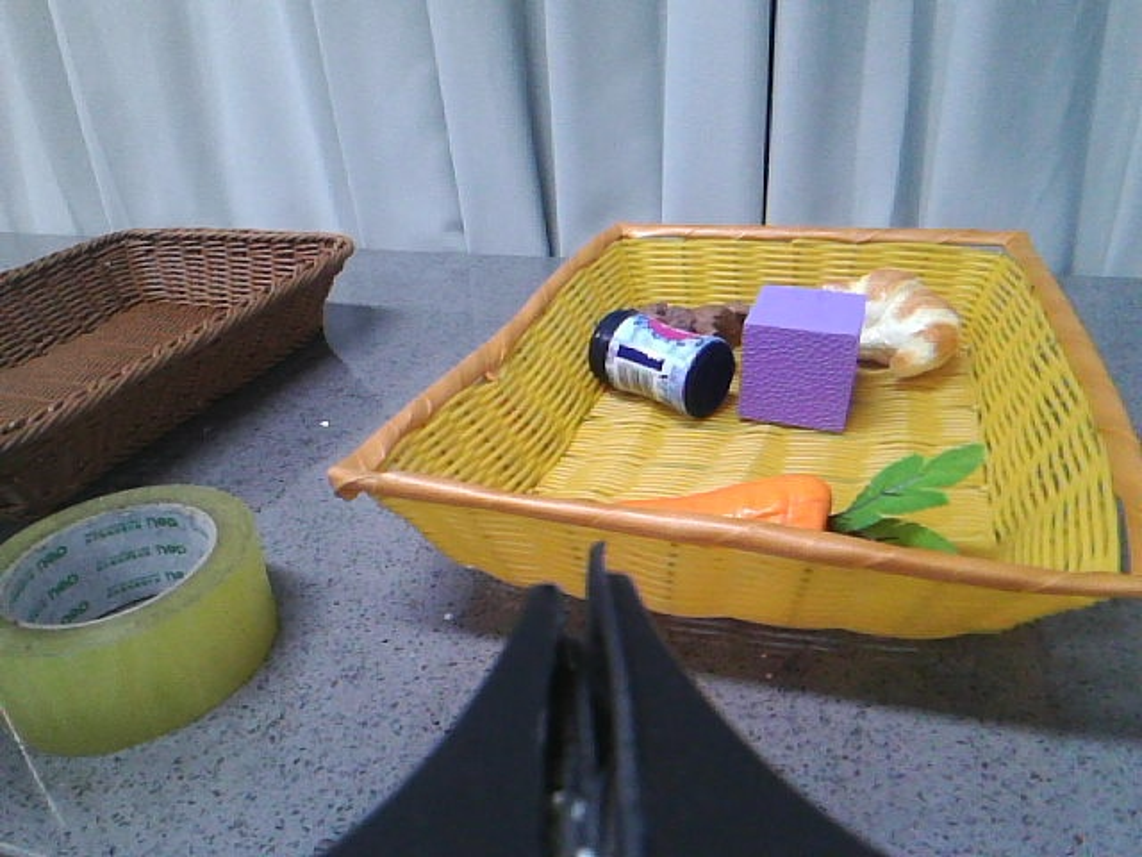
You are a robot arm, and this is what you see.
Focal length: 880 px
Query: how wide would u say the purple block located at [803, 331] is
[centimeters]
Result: 6
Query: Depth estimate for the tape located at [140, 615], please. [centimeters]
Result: 32
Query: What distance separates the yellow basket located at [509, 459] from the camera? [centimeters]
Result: 45
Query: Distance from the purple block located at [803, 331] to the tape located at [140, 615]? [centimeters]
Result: 34
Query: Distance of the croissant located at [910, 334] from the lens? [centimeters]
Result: 51
